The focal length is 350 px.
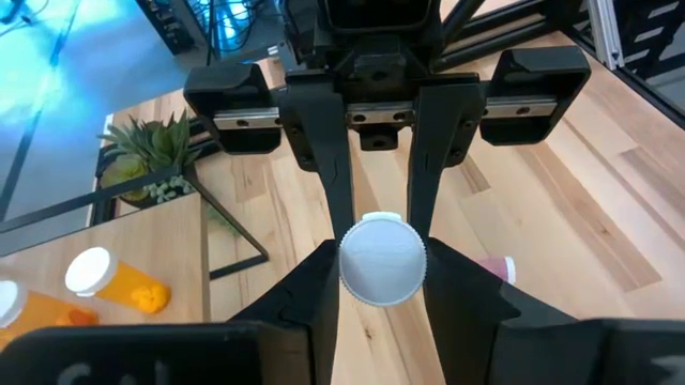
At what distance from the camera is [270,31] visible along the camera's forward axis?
2096 mm

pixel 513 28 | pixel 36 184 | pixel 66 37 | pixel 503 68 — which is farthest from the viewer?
pixel 66 37

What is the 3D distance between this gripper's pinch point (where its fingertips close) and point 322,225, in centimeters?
31.6

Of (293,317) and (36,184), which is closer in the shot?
(293,317)

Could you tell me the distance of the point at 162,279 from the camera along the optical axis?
0.825ft

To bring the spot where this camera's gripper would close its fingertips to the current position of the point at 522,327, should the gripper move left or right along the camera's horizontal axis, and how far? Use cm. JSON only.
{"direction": "right", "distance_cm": 1.9}

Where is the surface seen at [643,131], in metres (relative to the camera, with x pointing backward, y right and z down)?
(-0.409, 0.355, -0.078)

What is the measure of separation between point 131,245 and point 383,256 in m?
0.252

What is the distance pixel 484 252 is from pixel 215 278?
1.007 feet

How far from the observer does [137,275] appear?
8.55 inches

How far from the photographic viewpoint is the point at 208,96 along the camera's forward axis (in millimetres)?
168

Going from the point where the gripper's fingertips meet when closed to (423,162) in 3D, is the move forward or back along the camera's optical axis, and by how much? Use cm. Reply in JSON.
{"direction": "forward", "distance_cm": 3.4}

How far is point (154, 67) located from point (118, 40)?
0.605 m

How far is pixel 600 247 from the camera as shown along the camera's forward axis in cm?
34.8

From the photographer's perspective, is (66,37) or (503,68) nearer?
(503,68)

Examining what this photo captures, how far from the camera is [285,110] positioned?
0.503 ft

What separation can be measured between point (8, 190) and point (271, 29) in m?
1.717

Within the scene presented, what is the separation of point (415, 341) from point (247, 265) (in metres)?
0.207

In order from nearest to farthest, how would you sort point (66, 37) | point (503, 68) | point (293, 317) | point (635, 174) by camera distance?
1. point (293, 317)
2. point (503, 68)
3. point (635, 174)
4. point (66, 37)

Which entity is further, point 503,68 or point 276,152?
point 276,152

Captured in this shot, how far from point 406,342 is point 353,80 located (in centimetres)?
26.7

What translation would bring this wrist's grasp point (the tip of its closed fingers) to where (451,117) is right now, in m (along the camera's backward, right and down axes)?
(-0.036, 0.034, -0.052)

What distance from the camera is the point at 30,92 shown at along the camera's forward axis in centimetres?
237.2

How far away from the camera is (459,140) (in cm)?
16.5

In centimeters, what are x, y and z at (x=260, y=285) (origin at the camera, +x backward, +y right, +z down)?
(-39.6, -9.8, 10.2)

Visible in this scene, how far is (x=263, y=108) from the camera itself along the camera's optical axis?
0.178 m

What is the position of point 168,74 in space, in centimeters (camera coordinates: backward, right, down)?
(-215.7, -111.3, -76.3)
